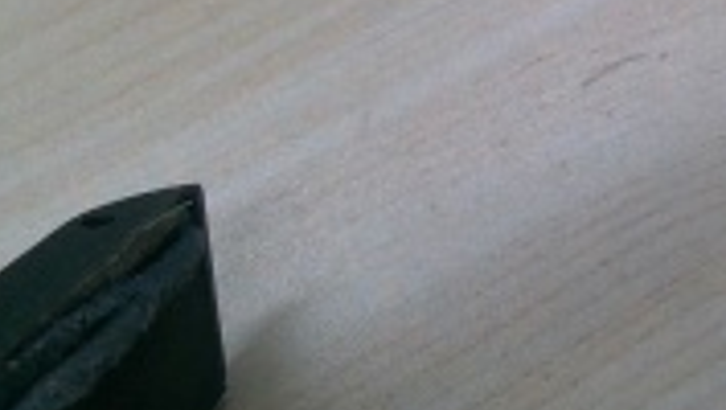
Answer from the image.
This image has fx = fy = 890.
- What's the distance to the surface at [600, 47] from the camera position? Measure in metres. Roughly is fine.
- Roughly 0.11 m from the viewpoint.
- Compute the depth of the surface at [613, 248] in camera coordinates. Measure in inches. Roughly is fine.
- Looks like 4 in.
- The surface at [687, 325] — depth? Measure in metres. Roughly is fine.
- It's 0.10 m away.
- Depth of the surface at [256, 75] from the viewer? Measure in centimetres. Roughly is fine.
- It's about 12 cm away.
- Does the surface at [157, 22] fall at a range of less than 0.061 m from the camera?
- no
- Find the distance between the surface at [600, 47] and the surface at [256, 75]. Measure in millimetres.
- My estimate is 45 mm.
